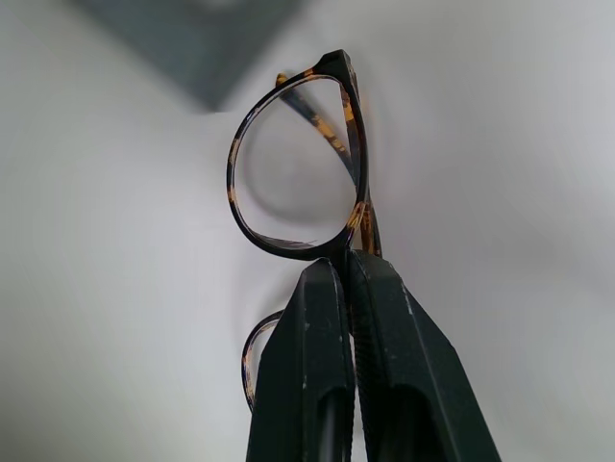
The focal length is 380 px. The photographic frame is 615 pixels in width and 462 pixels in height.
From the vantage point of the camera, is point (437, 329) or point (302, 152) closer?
point (437, 329)

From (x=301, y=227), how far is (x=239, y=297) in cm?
3.3

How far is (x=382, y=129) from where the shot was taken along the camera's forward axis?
0.402 feet

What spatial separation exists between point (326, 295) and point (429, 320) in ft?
0.064

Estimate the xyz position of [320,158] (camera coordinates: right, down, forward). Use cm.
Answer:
(0.5, -2.5, 12.8)

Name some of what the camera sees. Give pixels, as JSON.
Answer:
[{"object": "round wire-framed glasses", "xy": [299, 184]}]

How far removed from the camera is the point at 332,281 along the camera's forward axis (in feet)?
0.255

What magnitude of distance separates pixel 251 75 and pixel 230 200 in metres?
0.044

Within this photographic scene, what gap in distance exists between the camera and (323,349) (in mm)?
63

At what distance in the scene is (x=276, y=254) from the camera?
119mm

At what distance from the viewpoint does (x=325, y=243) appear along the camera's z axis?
0.346 ft

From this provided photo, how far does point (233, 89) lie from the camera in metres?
0.132

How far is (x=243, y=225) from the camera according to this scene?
0.129 m

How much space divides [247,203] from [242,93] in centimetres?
3.9

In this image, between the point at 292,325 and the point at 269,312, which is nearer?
the point at 292,325

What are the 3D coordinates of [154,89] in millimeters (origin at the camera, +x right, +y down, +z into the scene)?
(-55, -53, 137)

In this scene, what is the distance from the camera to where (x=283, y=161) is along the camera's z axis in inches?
5.14
